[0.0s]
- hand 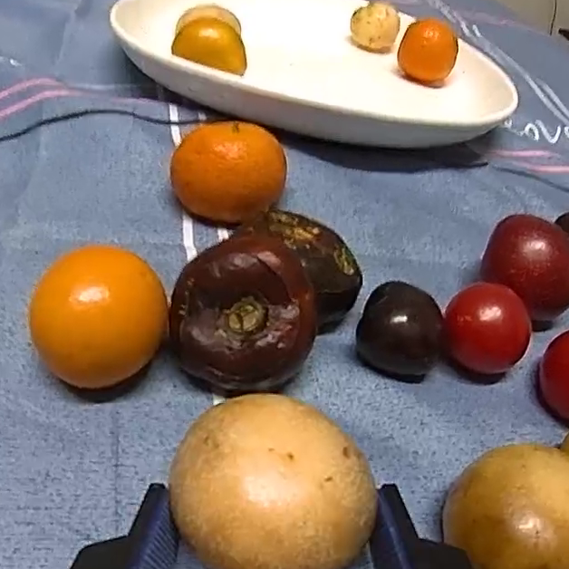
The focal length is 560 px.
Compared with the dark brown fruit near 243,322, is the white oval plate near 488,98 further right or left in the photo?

right

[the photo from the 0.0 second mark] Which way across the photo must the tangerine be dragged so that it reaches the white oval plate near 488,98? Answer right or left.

right

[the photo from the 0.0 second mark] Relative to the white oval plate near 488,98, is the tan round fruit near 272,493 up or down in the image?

down

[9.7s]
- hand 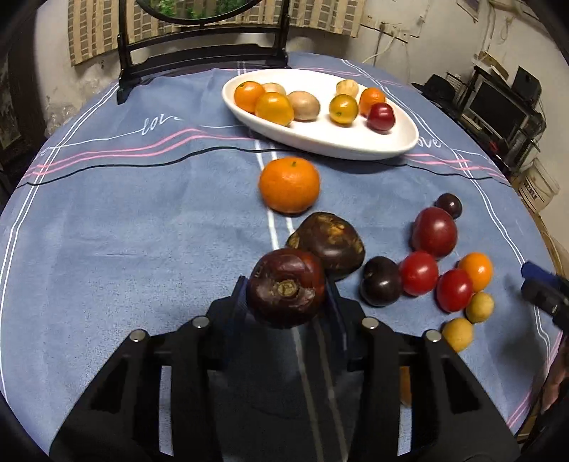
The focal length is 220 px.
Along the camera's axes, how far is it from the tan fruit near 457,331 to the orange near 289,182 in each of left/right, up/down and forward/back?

0.109 m left, 0.097 m up and 0.046 m forward

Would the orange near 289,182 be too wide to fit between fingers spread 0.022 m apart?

yes

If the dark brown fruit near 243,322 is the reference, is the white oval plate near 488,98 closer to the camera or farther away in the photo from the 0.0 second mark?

farther

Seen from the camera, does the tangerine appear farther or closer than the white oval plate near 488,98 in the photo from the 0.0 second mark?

closer

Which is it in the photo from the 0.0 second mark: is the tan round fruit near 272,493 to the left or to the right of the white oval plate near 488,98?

left

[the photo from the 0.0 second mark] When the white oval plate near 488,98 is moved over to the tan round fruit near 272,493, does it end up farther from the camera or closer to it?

closer

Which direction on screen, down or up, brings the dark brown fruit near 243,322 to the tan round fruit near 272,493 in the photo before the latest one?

down

